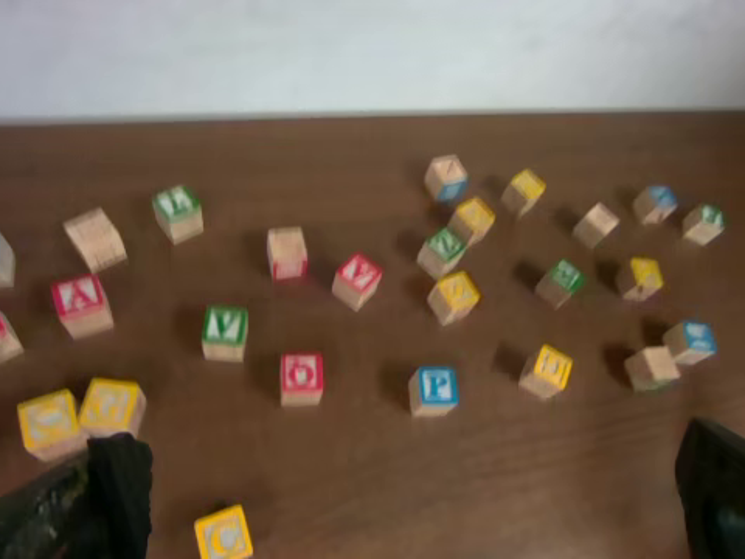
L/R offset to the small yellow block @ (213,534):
11.7 cm to the left
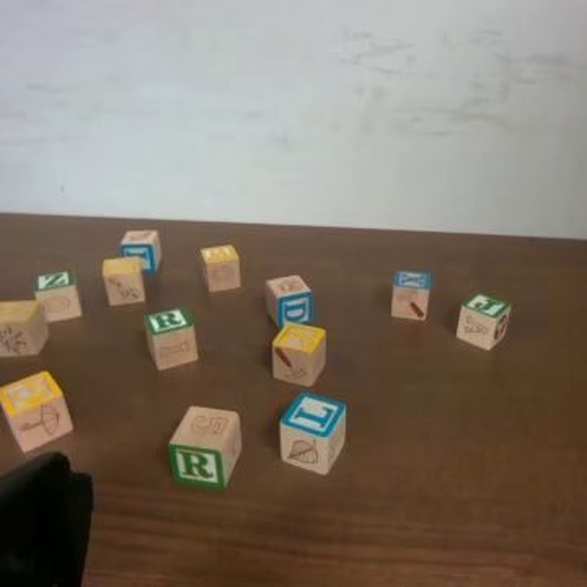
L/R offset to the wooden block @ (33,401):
17.9 cm to the left
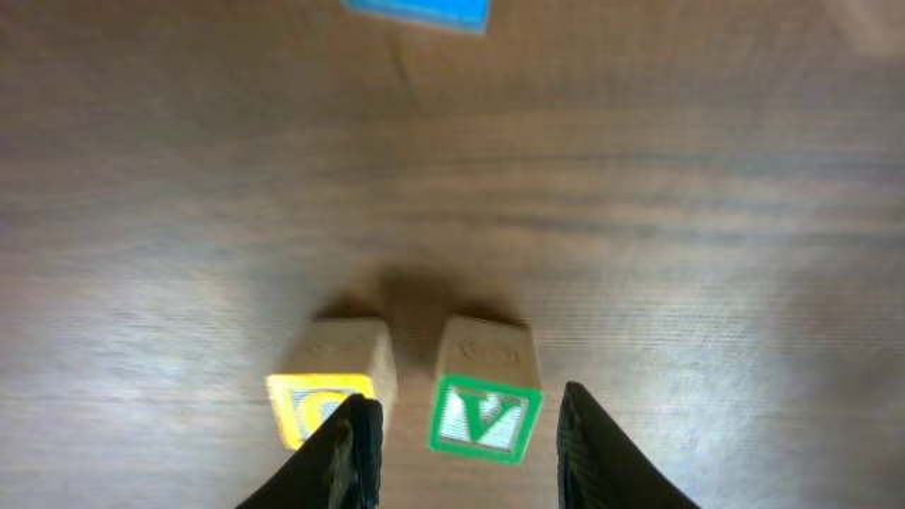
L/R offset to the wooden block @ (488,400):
1.1 cm to the right
